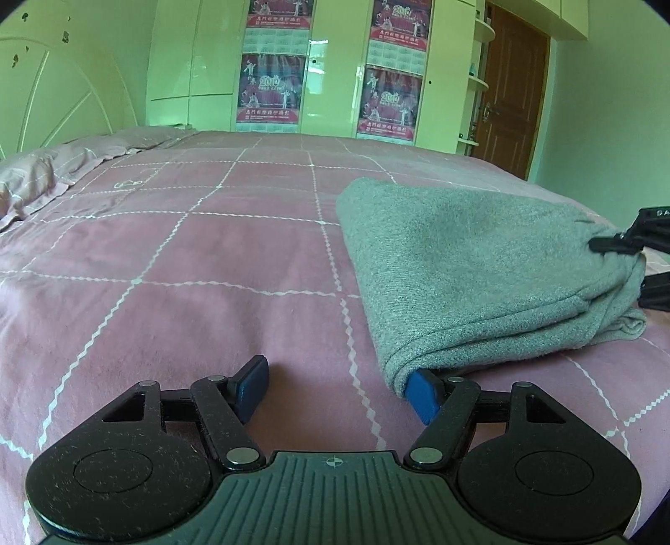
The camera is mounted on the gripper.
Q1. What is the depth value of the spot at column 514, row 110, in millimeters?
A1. The spot at column 514, row 110 lies at roughly 2153 millimeters from the camera.

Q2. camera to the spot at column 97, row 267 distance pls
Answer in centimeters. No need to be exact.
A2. The range from the camera to the spot at column 97, row 267 is 20 centimeters.

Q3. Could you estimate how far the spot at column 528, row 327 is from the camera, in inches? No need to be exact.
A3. Measured from the camera, the spot at column 528, row 327 is 5 inches away.

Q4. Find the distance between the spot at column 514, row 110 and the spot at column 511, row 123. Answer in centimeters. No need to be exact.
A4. A string stretched from the spot at column 514, row 110 to the spot at column 511, row 123 would measure 14 centimeters.

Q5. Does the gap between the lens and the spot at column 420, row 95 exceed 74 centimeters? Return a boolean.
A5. true

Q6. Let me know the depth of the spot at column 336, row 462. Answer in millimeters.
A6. The spot at column 336, row 462 sits 61 millimeters from the camera.

